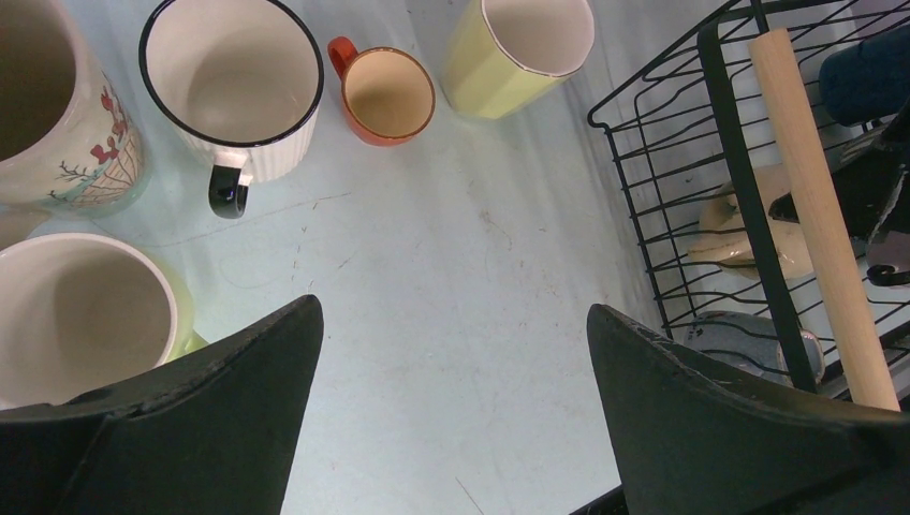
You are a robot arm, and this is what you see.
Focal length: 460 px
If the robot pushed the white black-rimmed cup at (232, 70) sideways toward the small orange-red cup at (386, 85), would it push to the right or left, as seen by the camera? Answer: right
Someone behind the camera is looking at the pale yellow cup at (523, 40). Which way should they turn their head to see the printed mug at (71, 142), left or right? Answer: left
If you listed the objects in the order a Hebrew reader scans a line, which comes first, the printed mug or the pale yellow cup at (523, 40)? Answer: the pale yellow cup
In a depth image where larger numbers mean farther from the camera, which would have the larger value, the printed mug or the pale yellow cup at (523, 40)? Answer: the pale yellow cup
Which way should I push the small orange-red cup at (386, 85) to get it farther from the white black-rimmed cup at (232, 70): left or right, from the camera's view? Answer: right
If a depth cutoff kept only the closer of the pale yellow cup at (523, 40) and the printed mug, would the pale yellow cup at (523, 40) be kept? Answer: no
